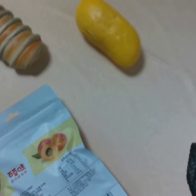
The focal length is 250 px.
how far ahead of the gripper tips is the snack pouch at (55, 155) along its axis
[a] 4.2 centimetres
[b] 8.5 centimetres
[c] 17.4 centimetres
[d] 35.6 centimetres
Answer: c
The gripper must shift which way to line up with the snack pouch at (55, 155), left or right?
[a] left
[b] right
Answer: a
